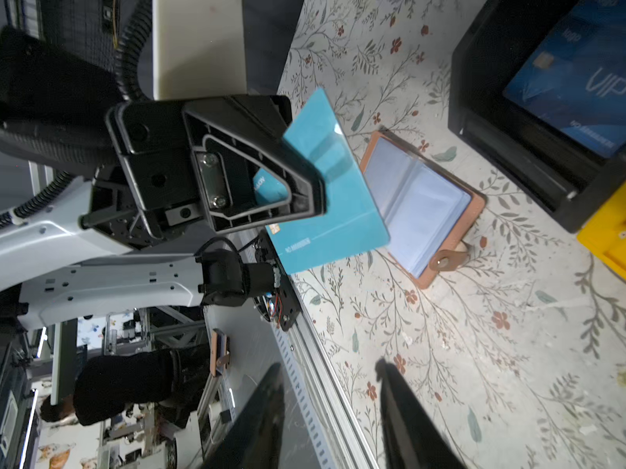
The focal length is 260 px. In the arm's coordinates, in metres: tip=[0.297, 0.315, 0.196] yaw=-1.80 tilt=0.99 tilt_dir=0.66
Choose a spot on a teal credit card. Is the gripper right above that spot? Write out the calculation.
Teal credit card: pixel (312, 241)
Spot straight below the gripper: (514, 311)
Error right in the image ≈ -0.024 m
Error up in the image ≈ 0.048 m
Image right, in the arm's axes = (cos(yaw), sin(yaw)) = (cos(-1.80), sin(-1.80)) = (-0.227, -0.974)
Image up, in the arm's axes = (-sin(yaw), cos(yaw)) = (0.974, -0.227)
Move = error right × image right + error up × image up = -0.024 × (-0.227, -0.974) + 0.048 × (0.974, -0.227) = (0.052, 0.012) m
Target = tip + move = (0.297, 0.315) + (0.052, 0.012) = (0.349, 0.327) m
Length of the move = √(0.052² + 0.012²) = 0.053 m
Lined up (within 0.02 m)? 0.053 ≥ 0.02, so no
